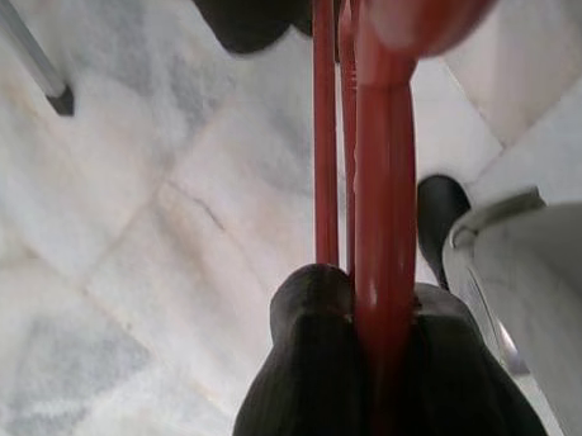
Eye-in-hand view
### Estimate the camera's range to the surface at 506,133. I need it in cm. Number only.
58.3

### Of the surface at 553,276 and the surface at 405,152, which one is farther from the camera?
surface at 553,276

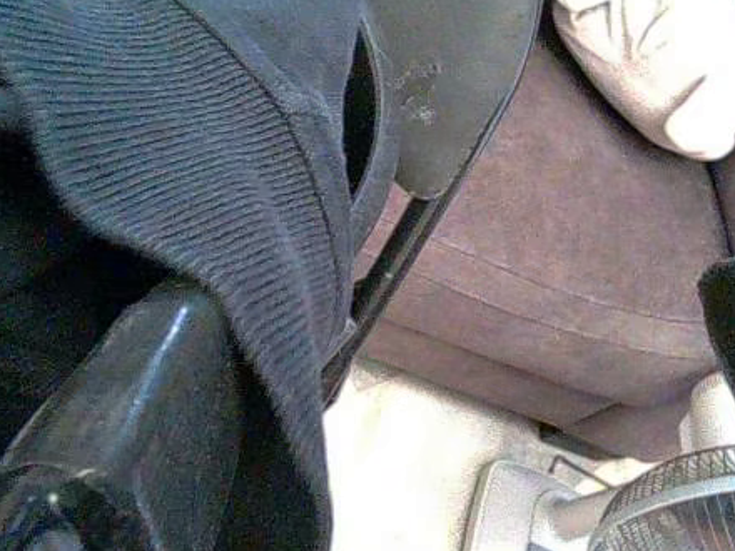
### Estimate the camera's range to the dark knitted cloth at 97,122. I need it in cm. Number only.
7.7

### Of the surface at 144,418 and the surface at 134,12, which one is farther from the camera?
surface at 134,12

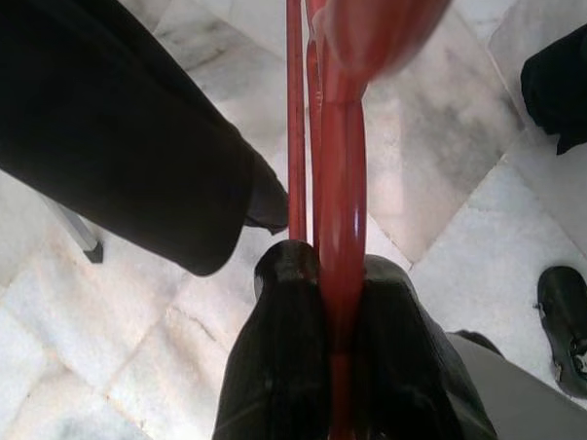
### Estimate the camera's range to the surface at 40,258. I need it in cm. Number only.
71.4

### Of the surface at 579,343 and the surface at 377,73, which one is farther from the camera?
surface at 579,343

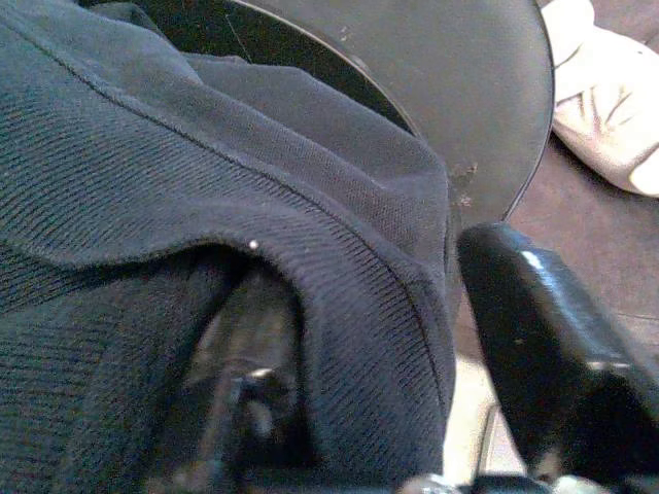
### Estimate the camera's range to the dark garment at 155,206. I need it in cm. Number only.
8.2

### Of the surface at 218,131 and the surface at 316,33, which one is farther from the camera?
surface at 316,33

